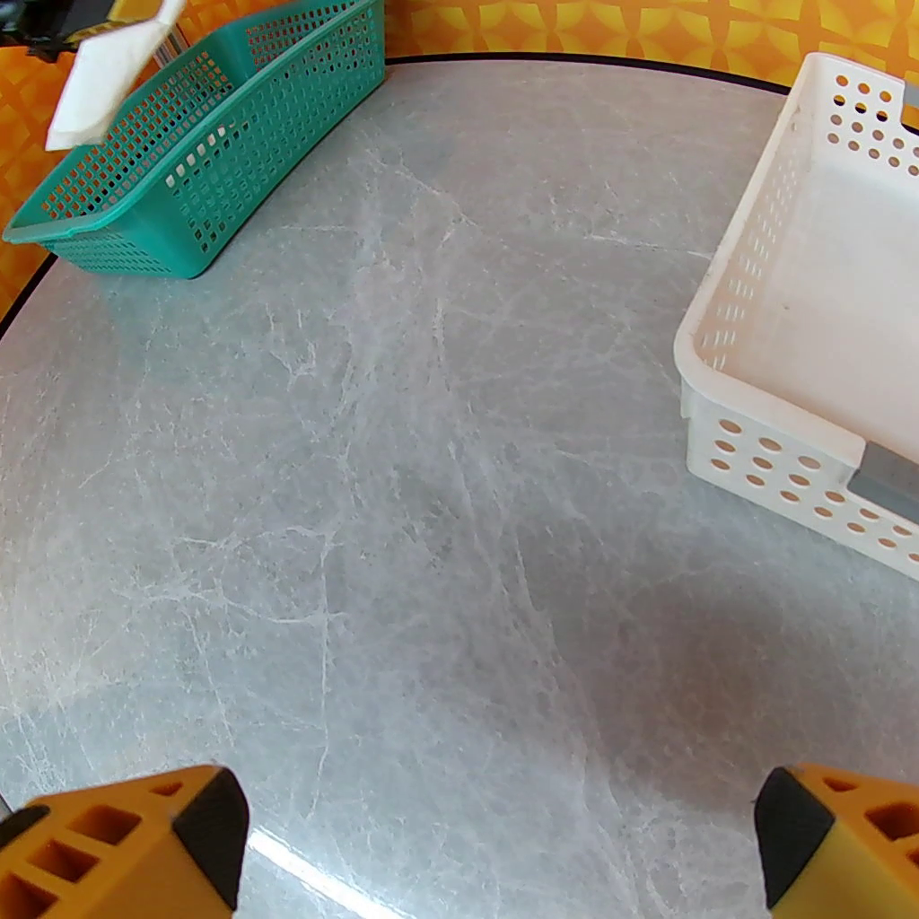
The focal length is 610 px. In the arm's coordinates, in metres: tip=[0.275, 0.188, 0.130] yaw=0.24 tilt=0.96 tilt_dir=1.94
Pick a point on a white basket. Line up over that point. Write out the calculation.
White basket: at (865, 339)
Going straight down, the gripper lands at: (559, 785)
Gap right in the image ≈ 0.166 m
Gap up in the image ≈ 0.182 m
Image right, in the arm's axes = (cos(yaw), sin(yaw)) = (cos(0.24), sin(0.24)) = (0.971, 0.238)
Image up, in the arm's axes = (-sin(yaw), cos(yaw)) = (-0.238, 0.971)
Move = gap right · image right + gap up · image up = 0.166 · (0.971, 0.238) + 0.182 · (-0.238, 0.971) = (0.118, 0.216) m
Target = tip + move = (0.275, 0.188) + (0.118, 0.216) = (0.393, 0.404) m
Length of the move = √(0.118² + 0.216²) = 0.246 m
Lined up already (within 0.02 m)? 0.246 ≥ 0.02, so no
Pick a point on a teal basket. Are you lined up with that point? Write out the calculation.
Teal basket: at (215, 129)
Going straight down, the gripper lands at: (559, 785)
Gap right in the image ≈ -0.185 m
Gap up in the image ≈ 0.351 m
Image right, in the arm's axes = (cos(yaw), sin(yaw)) = (cos(0.24), sin(0.24)) = (0.971, 0.238)
Image up, in the arm's axes = (-sin(yaw), cos(yaw)) = (-0.238, 0.971)
Move = gap right · image right + gap up · image up = -0.185 · (0.971, 0.238) + 0.351 · (-0.238, 0.971) = (-0.263, 0.297) m
Target = tip + move = (0.275, 0.188) + (-0.263, 0.297) = (0.012, 0.485) m
Length of the move = √((-0.263)² + 0.297²) = 0.397 m
Lined up (within 0.02 m)? 0.397 ≥ 0.02, so no
